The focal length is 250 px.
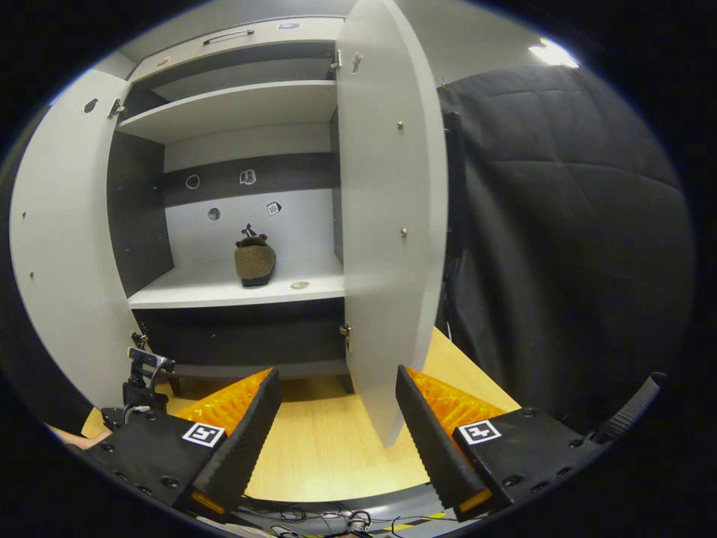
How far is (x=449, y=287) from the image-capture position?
987 mm

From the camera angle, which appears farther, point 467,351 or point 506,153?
point 467,351

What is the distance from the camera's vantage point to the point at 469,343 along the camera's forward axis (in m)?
0.85

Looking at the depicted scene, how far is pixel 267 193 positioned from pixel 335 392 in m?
0.59

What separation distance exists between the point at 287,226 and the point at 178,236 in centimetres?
33.4

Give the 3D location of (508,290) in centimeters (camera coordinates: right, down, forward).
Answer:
(51.9, 7.8, 69.9)

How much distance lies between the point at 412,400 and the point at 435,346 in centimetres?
55.3

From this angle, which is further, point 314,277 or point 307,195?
point 307,195

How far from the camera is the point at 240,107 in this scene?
0.36 meters

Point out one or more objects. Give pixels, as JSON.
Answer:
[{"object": "black quilted cloth", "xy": [560, 246]}]

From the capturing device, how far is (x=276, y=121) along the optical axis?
1.621 ft

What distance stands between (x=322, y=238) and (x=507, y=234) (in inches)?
24.41

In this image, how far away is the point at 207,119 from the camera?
369mm

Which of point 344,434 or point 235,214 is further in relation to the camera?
point 235,214

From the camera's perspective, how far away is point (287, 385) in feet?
1.60

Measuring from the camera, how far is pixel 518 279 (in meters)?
0.67

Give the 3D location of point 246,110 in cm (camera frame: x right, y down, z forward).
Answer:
(-23.8, -41.2, 37.9)

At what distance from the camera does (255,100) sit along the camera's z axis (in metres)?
0.34
